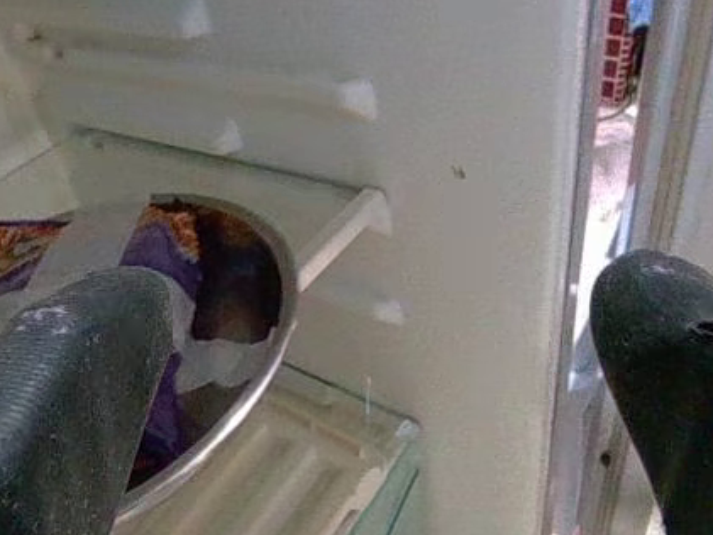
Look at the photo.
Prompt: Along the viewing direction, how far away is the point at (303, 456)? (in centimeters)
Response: 44.0 centimetres

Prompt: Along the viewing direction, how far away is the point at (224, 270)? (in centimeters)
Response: 25.2 centimetres

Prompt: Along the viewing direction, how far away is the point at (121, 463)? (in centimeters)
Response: 8.4 centimetres

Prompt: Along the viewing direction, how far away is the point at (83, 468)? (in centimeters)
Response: 7.1 centimetres

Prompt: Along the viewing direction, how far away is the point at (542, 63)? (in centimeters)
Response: 23.7 centimetres

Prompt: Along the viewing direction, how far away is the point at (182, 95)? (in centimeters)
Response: 34.4 centimetres

